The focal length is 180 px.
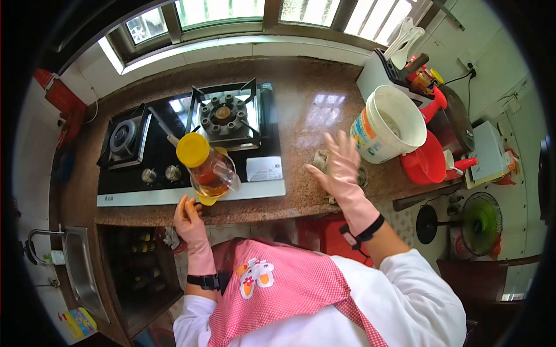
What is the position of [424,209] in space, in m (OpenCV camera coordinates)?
(1.400, 0.276, 1.308)

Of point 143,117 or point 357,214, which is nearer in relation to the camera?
point 357,214

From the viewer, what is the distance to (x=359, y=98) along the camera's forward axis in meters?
0.622

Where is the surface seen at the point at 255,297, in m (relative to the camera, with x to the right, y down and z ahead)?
(-0.037, 0.158, 0.200)

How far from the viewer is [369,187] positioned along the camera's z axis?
21.06 inches

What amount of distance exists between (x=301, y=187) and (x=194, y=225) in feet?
0.998

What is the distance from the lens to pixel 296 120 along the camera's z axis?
1.821 ft

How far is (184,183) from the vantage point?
0.486 metres

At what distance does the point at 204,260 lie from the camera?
0.345m

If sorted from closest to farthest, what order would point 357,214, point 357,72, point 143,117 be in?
point 357,214 → point 143,117 → point 357,72

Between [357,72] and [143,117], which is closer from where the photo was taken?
[143,117]

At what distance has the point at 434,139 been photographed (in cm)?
52.5

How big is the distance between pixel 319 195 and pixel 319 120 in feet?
0.839

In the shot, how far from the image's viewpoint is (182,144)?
258mm

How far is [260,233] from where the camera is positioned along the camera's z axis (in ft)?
3.950

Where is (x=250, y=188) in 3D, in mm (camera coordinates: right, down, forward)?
(-85, 19, 462)

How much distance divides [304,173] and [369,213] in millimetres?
235

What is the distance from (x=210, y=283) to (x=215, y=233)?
2.932 feet

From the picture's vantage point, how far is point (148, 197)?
1.396 ft

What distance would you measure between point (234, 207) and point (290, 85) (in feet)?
1.537

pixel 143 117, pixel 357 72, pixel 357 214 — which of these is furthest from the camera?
pixel 357 72

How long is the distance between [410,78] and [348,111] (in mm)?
292
